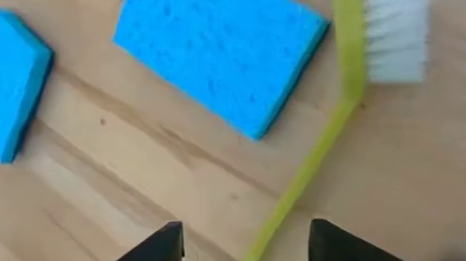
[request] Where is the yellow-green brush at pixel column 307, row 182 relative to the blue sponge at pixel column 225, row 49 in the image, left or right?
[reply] Right
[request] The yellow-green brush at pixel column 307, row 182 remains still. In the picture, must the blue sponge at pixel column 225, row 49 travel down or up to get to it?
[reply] Down
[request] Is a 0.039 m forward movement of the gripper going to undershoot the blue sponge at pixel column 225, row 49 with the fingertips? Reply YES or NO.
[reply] YES
